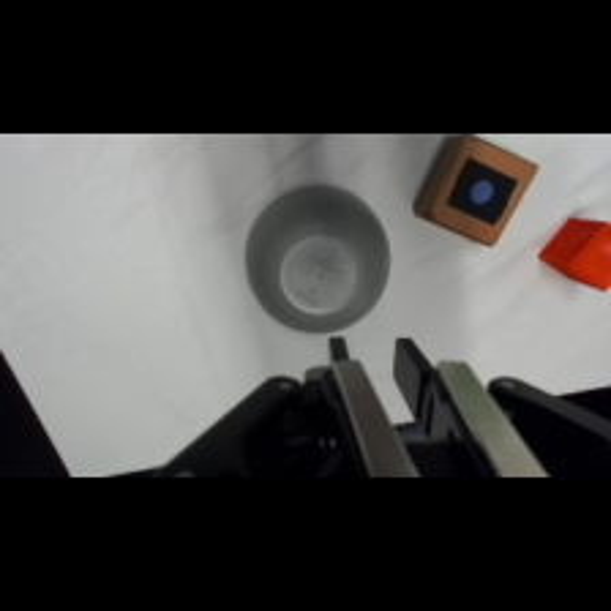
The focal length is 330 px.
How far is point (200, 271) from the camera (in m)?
0.408
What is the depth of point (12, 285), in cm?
40.8
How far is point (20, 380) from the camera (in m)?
0.452
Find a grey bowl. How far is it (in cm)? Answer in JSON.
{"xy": [317, 260], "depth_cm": 33.7}
